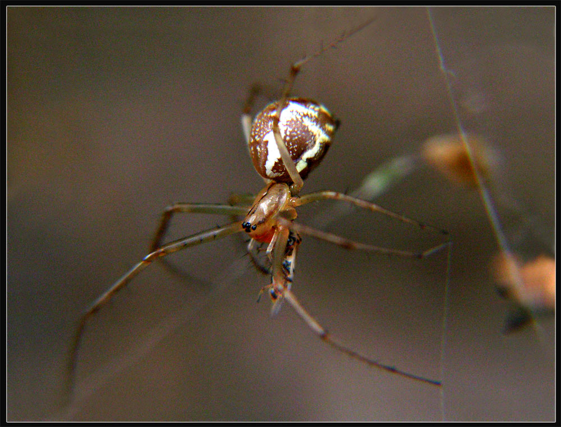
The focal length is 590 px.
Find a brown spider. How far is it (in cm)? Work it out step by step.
Position in the image: (275, 206)
Edge pixels: (70, 391), (370, 21)
Apparent size = √((370 - 70)² + (391 - 21)²) = 476 px
Actual size ≈ 1.7 cm
Distance = focal length · actual size / apparent size = 590 · 1.7 / 476 = 2.1 cm
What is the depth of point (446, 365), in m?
0.027
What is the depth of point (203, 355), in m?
0.031
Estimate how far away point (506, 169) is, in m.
0.024
